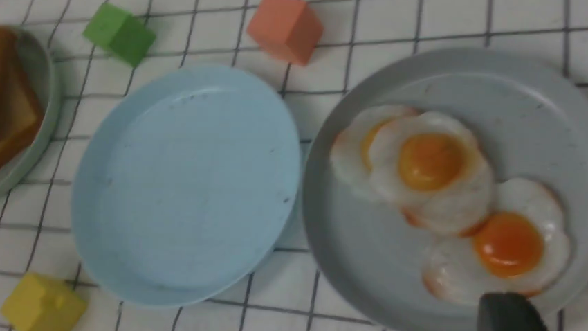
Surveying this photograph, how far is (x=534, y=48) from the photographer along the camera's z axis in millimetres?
396

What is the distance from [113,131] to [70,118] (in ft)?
0.21

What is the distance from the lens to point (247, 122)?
46.2 centimetres

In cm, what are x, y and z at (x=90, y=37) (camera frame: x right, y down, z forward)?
(-16.3, -10.3, 51.8)

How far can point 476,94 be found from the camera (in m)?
0.40

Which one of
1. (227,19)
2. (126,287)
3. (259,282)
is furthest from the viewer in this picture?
(227,19)

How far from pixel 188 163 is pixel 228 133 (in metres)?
0.04

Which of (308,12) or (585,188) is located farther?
(308,12)

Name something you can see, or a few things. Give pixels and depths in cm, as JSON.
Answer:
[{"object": "overlapping glossy fried eggs", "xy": [446, 185], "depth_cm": 36.8}]

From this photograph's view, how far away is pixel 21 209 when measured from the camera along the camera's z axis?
0.53 metres

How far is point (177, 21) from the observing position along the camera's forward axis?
1.749ft

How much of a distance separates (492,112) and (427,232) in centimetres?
8.6

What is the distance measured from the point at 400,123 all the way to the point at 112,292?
0.23 m

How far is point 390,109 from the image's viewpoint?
0.41 m

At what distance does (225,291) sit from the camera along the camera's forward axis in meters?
0.42

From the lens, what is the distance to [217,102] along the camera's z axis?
0.48 metres

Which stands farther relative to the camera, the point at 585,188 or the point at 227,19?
the point at 227,19

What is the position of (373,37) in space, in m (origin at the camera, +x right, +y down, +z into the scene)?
(0.057, -0.091, 0.449)
